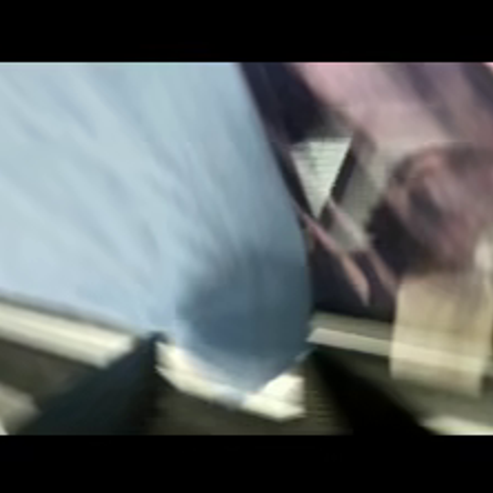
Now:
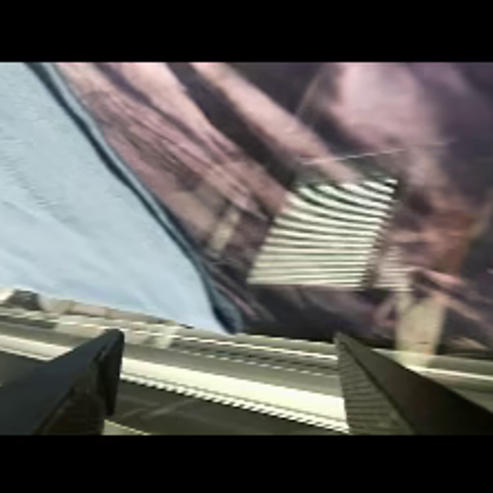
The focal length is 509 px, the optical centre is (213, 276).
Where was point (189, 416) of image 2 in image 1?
[196, 415]
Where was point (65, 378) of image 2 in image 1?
on the gripper
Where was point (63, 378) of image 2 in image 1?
on the gripper
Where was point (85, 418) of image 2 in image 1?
on the gripper
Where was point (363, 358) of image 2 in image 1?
on the gripper
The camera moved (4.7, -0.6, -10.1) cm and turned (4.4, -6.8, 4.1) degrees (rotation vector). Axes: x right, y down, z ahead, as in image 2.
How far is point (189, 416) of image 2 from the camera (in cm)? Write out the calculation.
Same point in image 1: (196, 415)
Lens distortion: small
With the camera's turn undone = (196, 415) rotated by (-4.4, 6.8, -4.1) degrees = (269, 457)
Disparity in x = 269 - 189 = 80 px
Pixels from centre = 269 - 213 = 56 px
Depth = (focal length · move right - pixels from centre · move ahead) / disparity = (509 · 4.7 - 56 · (-10.1)) / 80 = (2392.3 - (-565.6)) / 80 = 2957.9 / 80 = 37.0 cm
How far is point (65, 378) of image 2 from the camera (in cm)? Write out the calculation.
Same point in image 1: it moves with the camera, so can't triangulate
Depth by eye ≈ 14.5 cm
